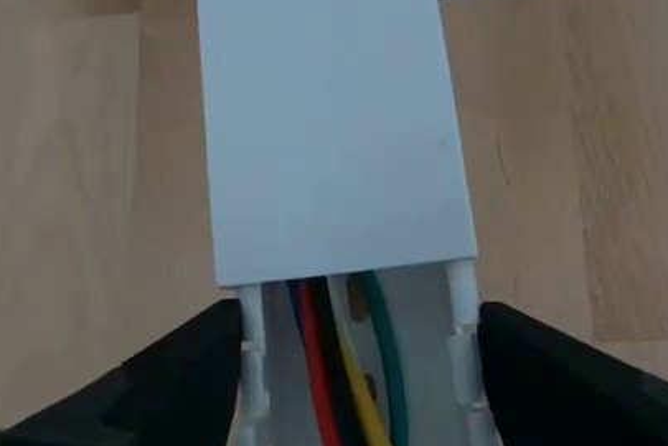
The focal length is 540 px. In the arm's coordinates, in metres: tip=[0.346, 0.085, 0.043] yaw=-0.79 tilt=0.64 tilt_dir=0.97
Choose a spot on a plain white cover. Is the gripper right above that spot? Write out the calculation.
Plain white cover: at (340, 199)
Spot straight below the gripper: (366, 340)
Gap right in the image ~ -0.002 m
Gap up in the image ~ 0.023 m
Image right, in the arm's axes = (cos(yaw), sin(yaw)) = (cos(-0.79), sin(-0.79)) = (0.704, -0.710)
Image up, in the arm's axes = (-sin(yaw), cos(yaw)) = (0.710, 0.704)
Move = gap right * image right + gap up * image up = -0.002 * (0.704, -0.710) + 0.023 * (0.710, 0.704) = (0.015, 0.018) m
Target = tip + move = (0.346, 0.085) + (0.015, 0.018) = (0.361, 0.103) m
Length of the move = sqrt(0.015**2 + 0.018**2) = 0.023 m
Lined up (within 0.02 m)? 0.023 >= 0.02, so no
